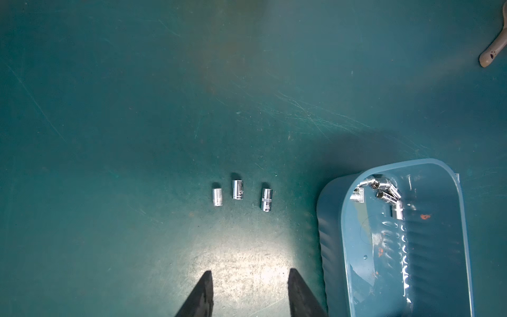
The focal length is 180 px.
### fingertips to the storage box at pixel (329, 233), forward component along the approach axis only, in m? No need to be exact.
0.08

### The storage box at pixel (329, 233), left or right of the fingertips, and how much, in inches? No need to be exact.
right by 3

